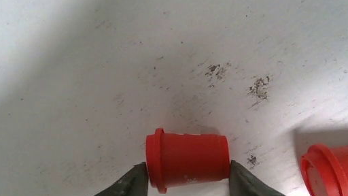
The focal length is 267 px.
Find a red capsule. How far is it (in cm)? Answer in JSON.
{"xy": [190, 160], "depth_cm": 13.0}
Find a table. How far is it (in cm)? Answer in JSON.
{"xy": [55, 68], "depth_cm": 17.3}
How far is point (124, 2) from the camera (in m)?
0.151
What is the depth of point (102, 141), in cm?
17.5
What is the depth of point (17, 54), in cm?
17.8
